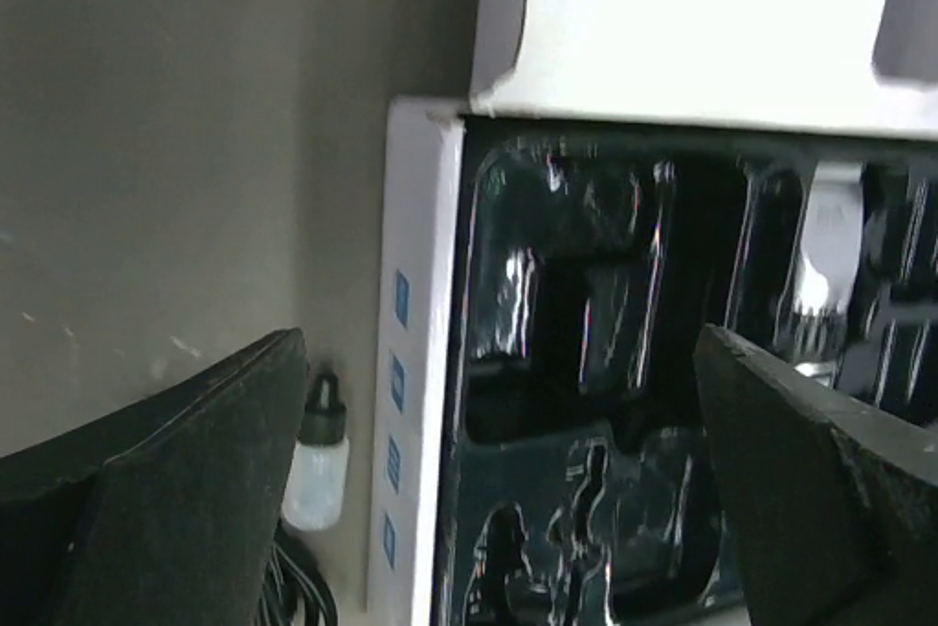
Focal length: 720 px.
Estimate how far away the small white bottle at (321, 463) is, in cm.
25.5
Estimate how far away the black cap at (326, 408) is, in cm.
24.7
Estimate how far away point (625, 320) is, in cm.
27.3
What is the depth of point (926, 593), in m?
0.067
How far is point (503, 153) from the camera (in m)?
0.200
